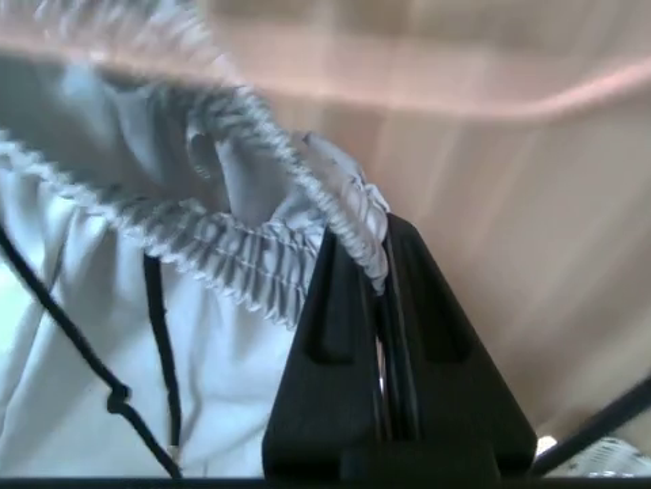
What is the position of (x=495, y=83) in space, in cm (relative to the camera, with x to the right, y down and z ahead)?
(19.5, -18.4, 49.4)

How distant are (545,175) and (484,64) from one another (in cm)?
17.3

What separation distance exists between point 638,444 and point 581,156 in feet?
1.24

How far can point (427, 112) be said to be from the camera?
0.55 metres

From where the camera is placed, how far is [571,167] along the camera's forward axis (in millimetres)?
539

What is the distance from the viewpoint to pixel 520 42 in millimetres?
456

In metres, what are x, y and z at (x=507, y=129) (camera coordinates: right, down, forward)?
(0.224, -0.141, 0.530)

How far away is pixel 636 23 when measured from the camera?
1.351 feet

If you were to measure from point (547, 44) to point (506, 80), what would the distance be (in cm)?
5.4

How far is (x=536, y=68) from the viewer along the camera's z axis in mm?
469

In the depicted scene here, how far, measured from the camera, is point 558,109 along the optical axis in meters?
0.49

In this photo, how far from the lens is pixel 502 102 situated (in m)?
0.51

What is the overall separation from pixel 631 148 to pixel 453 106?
211 mm

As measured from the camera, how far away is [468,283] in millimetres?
745

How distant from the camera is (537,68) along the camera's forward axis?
0.47 metres

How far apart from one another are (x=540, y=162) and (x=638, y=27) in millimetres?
174

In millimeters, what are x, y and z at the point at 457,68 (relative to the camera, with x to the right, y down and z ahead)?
(151, -200, 494)
